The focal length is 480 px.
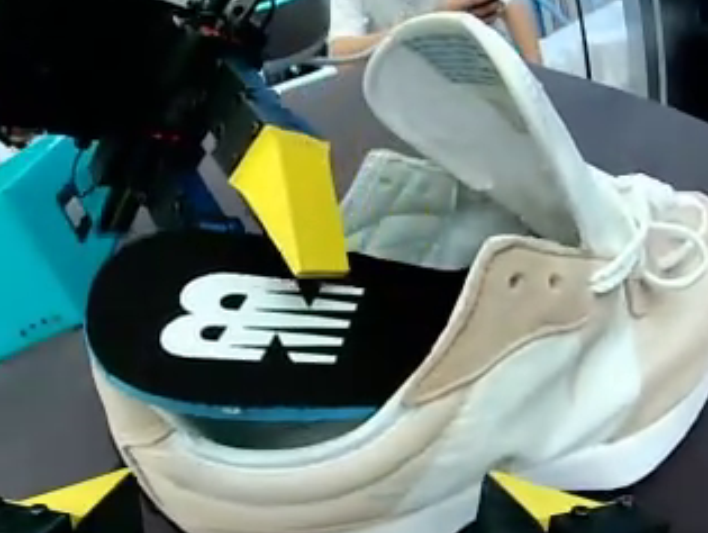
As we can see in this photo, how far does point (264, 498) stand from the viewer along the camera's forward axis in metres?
0.108

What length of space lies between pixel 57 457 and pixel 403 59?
28.8cm

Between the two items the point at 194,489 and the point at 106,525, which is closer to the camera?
the point at 106,525

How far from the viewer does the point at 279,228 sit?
12.0 cm

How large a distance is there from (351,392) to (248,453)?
0.098 feet

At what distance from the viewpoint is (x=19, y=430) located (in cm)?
26.7

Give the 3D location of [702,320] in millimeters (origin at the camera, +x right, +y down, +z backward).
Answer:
(130, 17, -141)

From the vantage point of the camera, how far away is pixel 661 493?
144mm

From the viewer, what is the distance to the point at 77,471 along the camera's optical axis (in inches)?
8.87

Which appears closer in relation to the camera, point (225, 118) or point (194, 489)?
point (194, 489)

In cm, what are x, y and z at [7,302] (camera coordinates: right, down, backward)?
(-29.7, 2.7, -33.1)

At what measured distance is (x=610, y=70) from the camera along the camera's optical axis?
165.6 centimetres

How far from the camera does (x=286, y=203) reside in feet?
0.392

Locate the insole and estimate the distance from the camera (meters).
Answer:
(252, 338), 0.109 meters

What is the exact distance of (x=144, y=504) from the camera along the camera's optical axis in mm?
198

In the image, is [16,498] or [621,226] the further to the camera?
[16,498]

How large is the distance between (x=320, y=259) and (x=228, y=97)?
0.205ft

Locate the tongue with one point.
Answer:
(475, 120)

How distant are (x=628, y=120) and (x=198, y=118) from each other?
451mm
